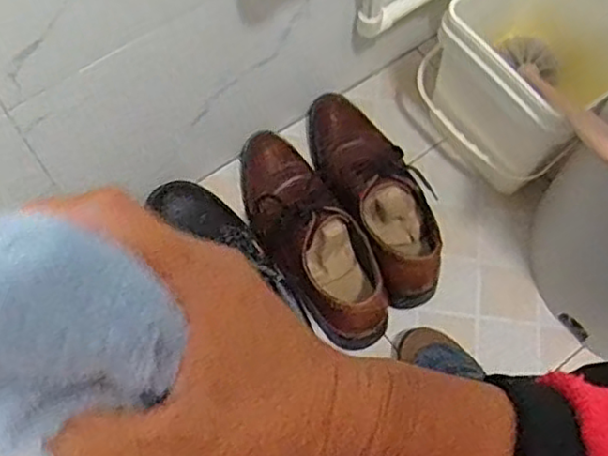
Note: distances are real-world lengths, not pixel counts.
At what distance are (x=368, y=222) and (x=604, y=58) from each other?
334 millimetres

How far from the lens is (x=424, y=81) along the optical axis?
0.83 metres

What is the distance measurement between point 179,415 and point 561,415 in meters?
0.13

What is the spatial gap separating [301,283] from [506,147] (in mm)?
279

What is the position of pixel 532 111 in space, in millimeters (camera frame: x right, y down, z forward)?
(234, -119, 689)

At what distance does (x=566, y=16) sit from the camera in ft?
2.63

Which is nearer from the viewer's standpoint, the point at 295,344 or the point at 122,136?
the point at 295,344

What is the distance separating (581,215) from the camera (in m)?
0.70

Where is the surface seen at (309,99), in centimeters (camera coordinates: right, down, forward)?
(0.7, -16.7, 88.0)

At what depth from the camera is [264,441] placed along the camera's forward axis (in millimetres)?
212

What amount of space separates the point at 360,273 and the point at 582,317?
0.25m

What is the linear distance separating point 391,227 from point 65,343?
625 millimetres

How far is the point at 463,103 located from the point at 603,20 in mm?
181

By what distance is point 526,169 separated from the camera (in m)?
0.76

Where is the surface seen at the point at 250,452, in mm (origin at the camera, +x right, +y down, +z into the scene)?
(-17, 70, 211)

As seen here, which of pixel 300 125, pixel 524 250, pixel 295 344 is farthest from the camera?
pixel 300 125

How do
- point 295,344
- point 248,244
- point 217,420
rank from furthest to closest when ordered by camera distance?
point 248,244, point 295,344, point 217,420

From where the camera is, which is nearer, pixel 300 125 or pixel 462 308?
pixel 462 308

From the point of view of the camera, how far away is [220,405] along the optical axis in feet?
0.67

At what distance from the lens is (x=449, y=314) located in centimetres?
78.6

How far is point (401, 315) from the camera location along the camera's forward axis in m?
0.80

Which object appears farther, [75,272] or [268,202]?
[268,202]

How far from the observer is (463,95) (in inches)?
30.61
